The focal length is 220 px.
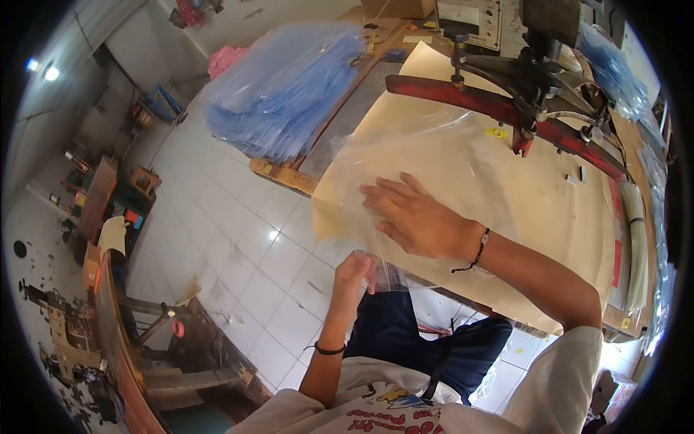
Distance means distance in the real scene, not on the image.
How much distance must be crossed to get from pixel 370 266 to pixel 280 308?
1079 millimetres

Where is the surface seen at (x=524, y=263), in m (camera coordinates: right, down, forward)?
(0.221, 0.061, 0.196)

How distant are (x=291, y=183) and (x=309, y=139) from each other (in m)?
0.099

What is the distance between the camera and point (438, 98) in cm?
30.8

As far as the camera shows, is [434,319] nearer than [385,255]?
No

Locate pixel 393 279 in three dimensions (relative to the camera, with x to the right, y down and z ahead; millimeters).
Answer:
(81, 105, 339)

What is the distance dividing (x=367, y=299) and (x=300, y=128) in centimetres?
46.6

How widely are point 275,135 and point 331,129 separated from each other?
13.6 cm

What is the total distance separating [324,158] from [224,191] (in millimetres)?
1647

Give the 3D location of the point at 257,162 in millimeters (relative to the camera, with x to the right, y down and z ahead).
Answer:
(-197, -119, 480)

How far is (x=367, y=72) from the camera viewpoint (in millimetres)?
495

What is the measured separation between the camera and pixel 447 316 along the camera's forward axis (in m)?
0.922

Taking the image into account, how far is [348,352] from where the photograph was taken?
0.510 meters

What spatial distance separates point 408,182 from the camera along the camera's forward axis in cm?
32.9

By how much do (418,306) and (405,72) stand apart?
39.73 inches

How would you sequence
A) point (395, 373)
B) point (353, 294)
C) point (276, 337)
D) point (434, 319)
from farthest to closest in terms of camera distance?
point (276, 337) → point (434, 319) → point (395, 373) → point (353, 294)

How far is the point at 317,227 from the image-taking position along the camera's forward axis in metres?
0.403

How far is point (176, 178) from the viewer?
7.065ft

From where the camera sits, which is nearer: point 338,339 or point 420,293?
point 338,339

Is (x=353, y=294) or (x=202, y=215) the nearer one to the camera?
(x=353, y=294)

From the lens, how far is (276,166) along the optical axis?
17.60 inches

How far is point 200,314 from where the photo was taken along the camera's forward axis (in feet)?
4.323

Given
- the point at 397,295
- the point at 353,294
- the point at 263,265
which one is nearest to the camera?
the point at 353,294
